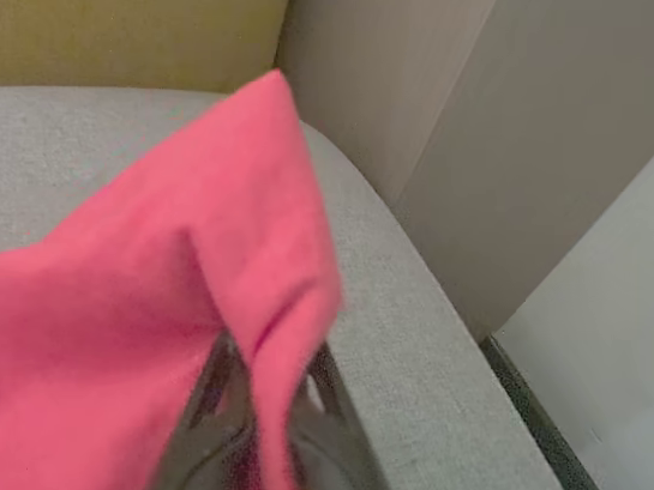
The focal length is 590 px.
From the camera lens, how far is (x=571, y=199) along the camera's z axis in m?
0.493

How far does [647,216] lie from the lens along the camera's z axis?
501 millimetres

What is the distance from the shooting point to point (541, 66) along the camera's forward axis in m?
0.362

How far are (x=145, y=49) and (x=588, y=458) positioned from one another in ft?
1.740

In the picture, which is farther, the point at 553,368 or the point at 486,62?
the point at 553,368

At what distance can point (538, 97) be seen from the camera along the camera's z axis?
0.380 metres

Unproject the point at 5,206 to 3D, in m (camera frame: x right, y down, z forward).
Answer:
(-0.136, -0.017, 0.239)

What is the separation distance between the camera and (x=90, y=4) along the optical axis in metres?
0.365

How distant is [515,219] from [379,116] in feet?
0.499

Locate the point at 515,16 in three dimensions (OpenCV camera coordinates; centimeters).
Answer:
(9.6, -11.8, 32.6)

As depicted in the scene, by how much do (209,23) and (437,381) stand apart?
0.298 m

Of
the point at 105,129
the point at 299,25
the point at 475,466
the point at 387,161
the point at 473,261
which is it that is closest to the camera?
the point at 475,466

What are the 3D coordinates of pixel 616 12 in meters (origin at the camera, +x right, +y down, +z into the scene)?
(0.157, -0.127, 0.351)

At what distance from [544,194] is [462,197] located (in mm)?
80

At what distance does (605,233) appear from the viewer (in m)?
0.538

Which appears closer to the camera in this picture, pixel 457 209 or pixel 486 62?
pixel 486 62

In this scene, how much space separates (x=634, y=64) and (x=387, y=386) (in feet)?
0.922

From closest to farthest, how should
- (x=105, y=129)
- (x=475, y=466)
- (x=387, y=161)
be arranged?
(x=475, y=466)
(x=105, y=129)
(x=387, y=161)

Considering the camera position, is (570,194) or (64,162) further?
(570,194)

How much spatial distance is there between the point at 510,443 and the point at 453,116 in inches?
7.84

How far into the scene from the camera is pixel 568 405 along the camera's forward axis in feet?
1.940

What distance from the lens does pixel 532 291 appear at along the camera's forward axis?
61.0 cm

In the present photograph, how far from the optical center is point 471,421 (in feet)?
0.775
